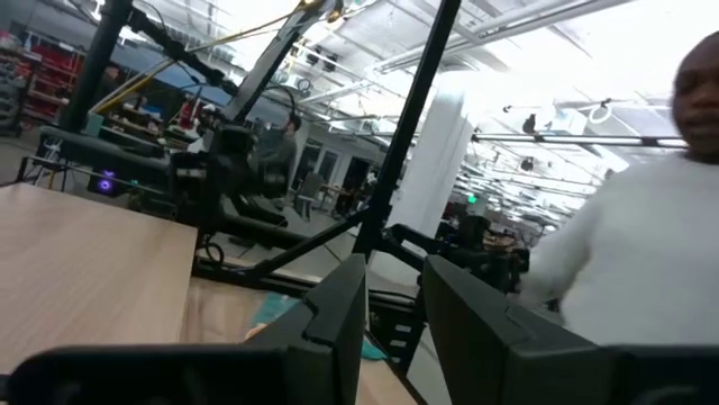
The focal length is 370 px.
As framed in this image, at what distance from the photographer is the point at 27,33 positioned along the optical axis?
3427 mm

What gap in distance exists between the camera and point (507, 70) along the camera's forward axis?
3.737 meters

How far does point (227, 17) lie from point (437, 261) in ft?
16.788

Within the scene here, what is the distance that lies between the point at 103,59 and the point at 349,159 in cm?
379.8

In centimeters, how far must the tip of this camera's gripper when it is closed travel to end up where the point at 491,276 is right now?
54.6

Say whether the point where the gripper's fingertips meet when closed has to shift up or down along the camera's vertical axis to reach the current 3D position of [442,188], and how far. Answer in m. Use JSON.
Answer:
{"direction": "up", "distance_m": 0.200}

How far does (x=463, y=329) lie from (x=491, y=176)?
5.065m

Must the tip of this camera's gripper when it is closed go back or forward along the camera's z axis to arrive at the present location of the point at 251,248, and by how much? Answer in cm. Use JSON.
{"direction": "forward", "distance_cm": 61.9}

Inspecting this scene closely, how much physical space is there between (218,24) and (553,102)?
406.2cm

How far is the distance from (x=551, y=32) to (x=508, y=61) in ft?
1.940

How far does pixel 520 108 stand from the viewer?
14.559 feet

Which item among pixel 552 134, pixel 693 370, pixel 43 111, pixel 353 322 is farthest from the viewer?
pixel 552 134

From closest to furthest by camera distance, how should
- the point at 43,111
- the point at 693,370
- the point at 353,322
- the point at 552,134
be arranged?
1. the point at 693,370
2. the point at 353,322
3. the point at 43,111
4. the point at 552,134

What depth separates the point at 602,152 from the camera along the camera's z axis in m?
4.405

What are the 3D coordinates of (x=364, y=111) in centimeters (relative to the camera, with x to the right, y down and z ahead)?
(2.4, -121.7, 469.9)

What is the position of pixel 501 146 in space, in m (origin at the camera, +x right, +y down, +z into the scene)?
(1.836, -0.787, 4.801)

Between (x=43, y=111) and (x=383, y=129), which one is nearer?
(x=43, y=111)

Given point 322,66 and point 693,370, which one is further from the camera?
point 322,66

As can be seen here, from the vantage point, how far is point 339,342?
0.061 m

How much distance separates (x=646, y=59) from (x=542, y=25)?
102.6 cm

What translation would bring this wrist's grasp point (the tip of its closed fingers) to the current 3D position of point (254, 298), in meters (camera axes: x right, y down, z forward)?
(-0.173, 0.120, 0.438)

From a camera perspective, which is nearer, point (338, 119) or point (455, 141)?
point (455, 141)

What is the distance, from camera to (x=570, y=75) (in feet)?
11.620

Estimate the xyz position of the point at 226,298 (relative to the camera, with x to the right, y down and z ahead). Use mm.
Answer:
(-193, 130, 513)

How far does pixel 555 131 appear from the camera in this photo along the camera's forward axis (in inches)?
168.20

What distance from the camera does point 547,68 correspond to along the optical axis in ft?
11.677

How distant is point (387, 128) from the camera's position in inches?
183.37
